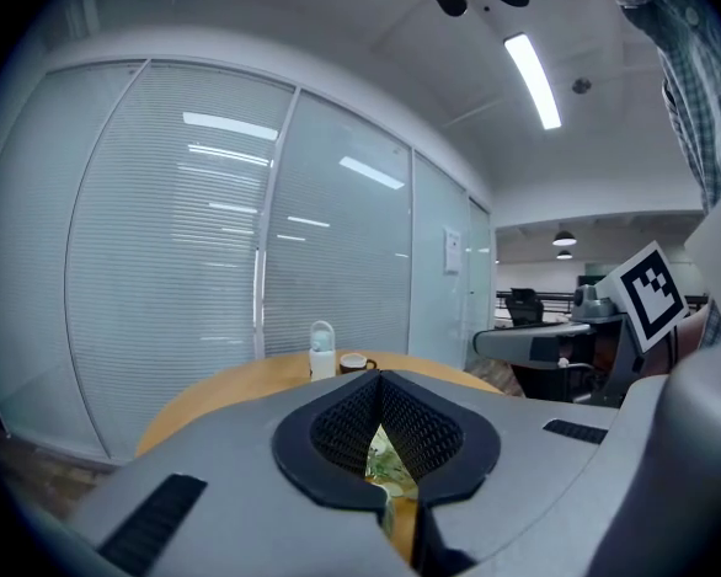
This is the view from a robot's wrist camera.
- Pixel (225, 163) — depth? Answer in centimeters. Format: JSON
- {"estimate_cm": 70}
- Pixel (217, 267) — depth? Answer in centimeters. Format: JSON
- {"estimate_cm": 74}
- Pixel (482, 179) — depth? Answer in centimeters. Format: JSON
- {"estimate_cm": 230}
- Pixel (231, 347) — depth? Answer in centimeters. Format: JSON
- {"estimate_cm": 79}
